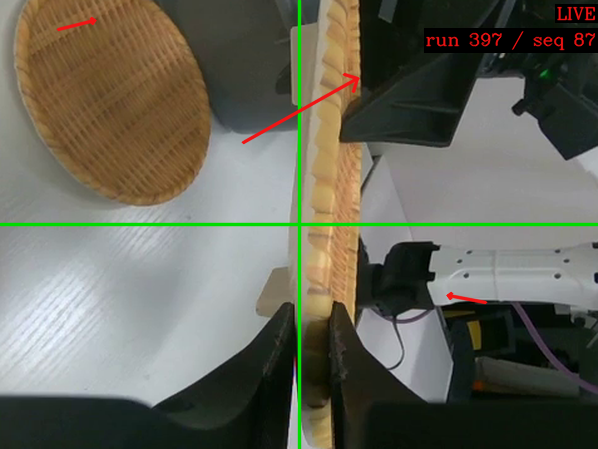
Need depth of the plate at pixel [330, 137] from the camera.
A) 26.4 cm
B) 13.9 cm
B) 13.9 cm
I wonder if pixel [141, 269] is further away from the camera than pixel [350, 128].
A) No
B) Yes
B) Yes
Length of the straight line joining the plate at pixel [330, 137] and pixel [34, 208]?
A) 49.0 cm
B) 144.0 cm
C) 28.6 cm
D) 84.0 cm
C) 28.6 cm
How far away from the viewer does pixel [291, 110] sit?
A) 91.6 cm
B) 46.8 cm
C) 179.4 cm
B) 46.8 cm
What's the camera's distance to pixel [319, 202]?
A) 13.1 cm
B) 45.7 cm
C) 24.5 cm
A) 13.1 cm
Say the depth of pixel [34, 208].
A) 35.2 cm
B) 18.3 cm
A) 35.2 cm
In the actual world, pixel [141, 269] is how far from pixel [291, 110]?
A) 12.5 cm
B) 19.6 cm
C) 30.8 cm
B) 19.6 cm
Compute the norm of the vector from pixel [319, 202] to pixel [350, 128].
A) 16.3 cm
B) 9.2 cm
A) 16.3 cm
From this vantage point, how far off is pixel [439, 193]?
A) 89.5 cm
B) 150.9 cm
A) 89.5 cm
